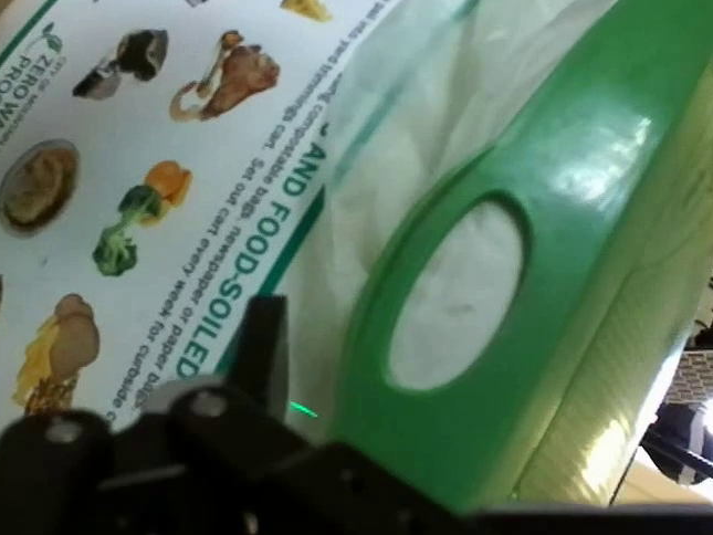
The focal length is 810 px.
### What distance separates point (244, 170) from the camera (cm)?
21.1

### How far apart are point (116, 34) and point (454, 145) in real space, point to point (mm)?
118

